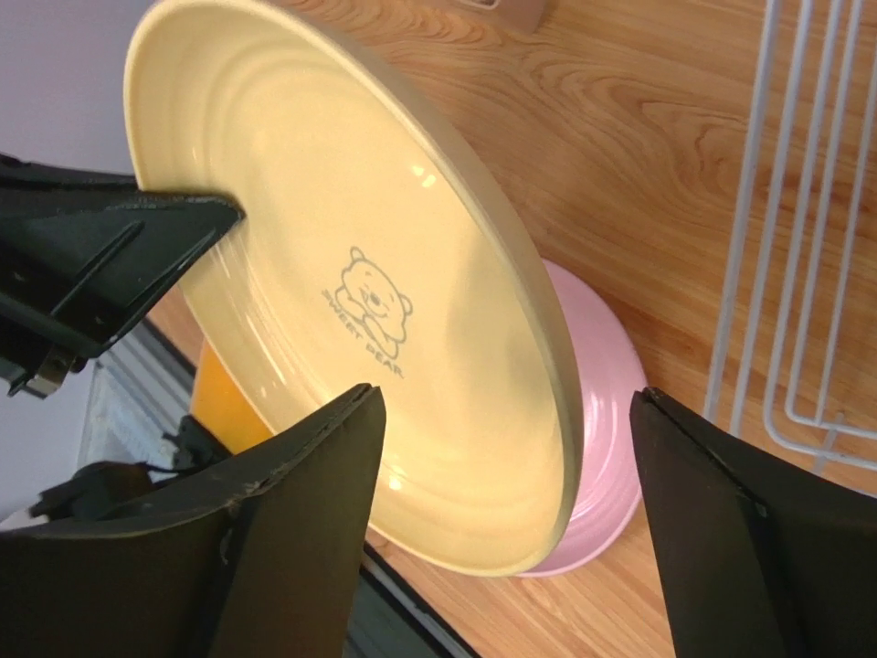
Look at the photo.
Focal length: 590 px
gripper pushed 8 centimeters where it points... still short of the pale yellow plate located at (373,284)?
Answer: no
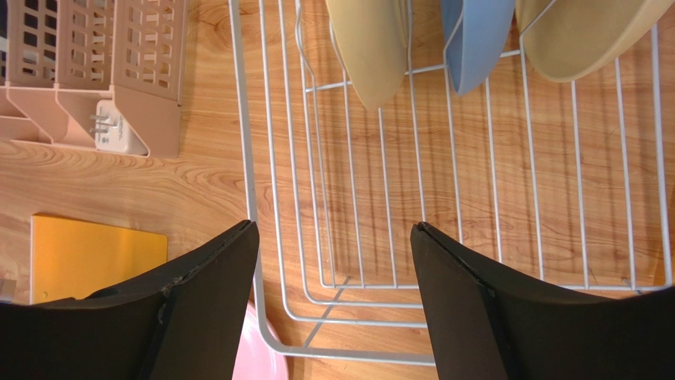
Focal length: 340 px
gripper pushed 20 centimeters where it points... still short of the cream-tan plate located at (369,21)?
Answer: no
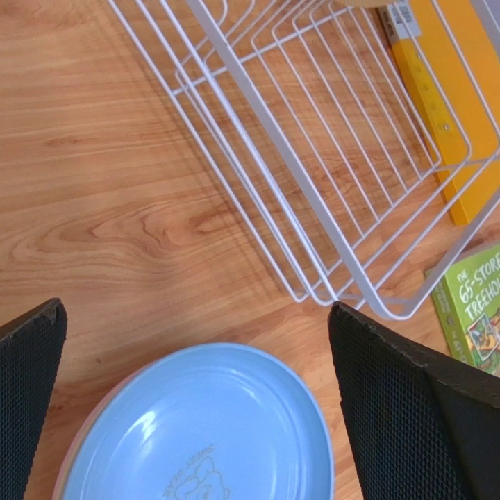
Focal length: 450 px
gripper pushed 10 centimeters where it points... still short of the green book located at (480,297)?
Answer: yes
